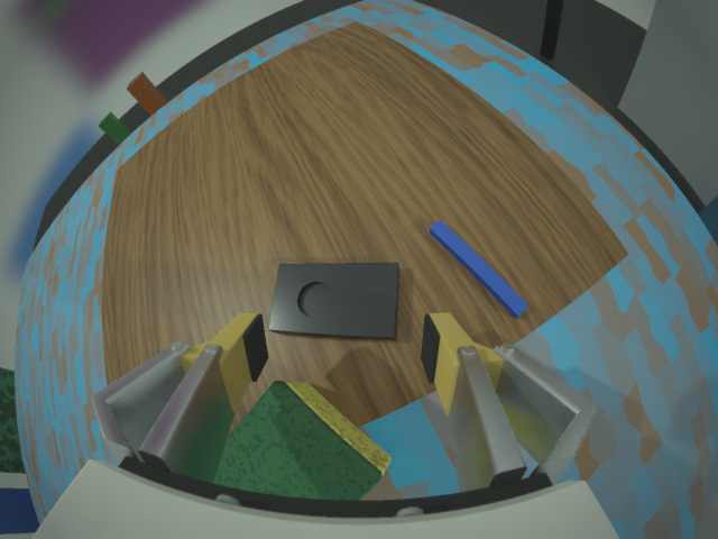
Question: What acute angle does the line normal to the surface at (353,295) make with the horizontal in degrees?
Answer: 90°.

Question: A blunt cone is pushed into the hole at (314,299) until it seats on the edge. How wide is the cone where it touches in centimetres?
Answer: 2.1cm.

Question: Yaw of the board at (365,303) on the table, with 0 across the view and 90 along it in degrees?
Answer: 5°.

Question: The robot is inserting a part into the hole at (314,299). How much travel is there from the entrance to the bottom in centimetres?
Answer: 0.3cm.

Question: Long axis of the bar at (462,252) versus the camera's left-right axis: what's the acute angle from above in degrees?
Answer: 52°.

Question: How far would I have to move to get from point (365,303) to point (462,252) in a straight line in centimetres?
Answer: 6.1cm.

